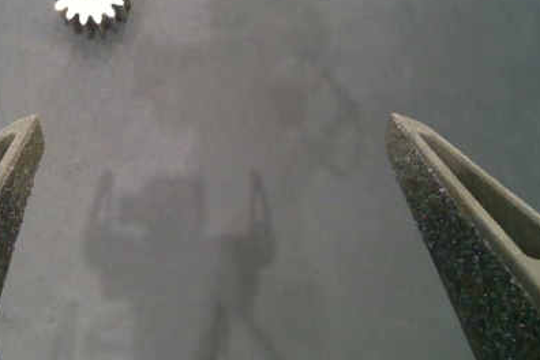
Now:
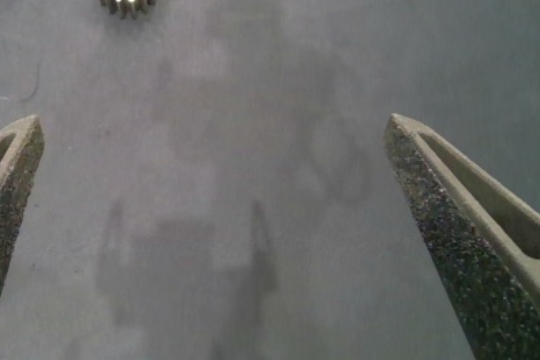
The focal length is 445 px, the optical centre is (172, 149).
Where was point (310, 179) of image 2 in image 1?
[300, 212]
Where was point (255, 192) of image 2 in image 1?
[241, 229]
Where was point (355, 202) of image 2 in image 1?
[348, 236]
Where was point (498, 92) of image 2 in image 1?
[501, 110]
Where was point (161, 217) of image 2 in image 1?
[140, 259]
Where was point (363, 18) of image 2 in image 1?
[357, 31]
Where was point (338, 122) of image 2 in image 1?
[331, 149]
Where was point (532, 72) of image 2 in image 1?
[538, 88]
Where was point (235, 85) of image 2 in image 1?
[217, 111]
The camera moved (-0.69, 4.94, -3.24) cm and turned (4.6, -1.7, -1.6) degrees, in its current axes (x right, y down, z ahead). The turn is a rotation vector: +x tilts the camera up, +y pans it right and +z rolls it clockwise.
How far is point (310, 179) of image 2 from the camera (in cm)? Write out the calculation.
In image 1: (300, 212)
Lens distortion: small
Corrected for the turn = (300, 212) rotated by (-4.6, 1.7, 1.6) degrees = (314, 254)
Disparity in y = 254 - 179 = 75 px
Pixels from centre = 254 - 149 = 105 px
Depth = (focal length × move down - pixels from centre × move ahead) / disparity = (445 × 4.94 - 105 × (-3.24)) / 75 = (2198.3 - (-340.2)) / 75 = 2538.5 / 75 = 33.8 cm
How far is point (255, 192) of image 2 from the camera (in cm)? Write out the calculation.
In image 1: (241, 229)
Lens distortion: small
Corrected for the turn = (241, 229) rotated by (-4.6, 1.7, 1.6) degrees = (253, 269)
Disparity in y = 269 - 192 = 77 px
Pixels from centre = 269 - 149 = 120 px
Depth = (focal length × move down - pixels from centre × move ahead) / disparity = (445 × 4.94 - 120 × (-3.24)) / 77 = (2198.3 - (-388.8)) / 77 = 2587.1 / 77 = 33.6 cm
